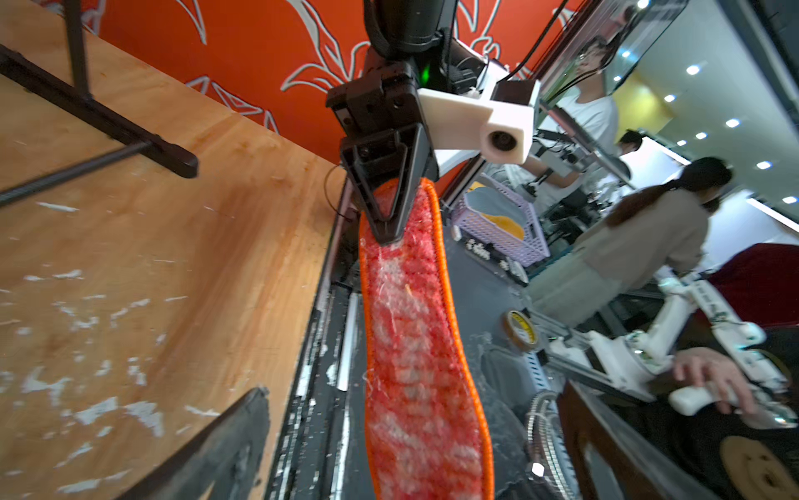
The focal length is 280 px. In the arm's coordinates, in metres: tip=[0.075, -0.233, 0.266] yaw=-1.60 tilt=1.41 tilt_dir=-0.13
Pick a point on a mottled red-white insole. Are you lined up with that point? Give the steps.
Mottled red-white insole: pixel (415, 346)
Spot straight below the gripper: below the picture
Offset right in the picture ~ 0.032 m
Offset up in the picture ~ 0.053 m
Picture right, in the arm's axes = (cos(yaw), sin(yaw)) = (cos(-1.60), sin(-1.60)) = (-0.029, -1.000)
Picture up, in the arm's axes = (-sin(yaw), cos(yaw)) = (1.000, -0.029)
Move = offset right * picture right + offset up * picture up = 0.032 * (-0.029, -1.000) + 0.053 * (1.000, -0.029) = (0.052, -0.034) m
New position = tip + move = (0.075, -0.233) + (0.052, -0.034) = (0.127, -0.267) m
Length of the move = sqrt(0.052**2 + (-0.034)**2) = 0.062 m
Lined up (within 0.02 m)? 0.062 >= 0.02, so no
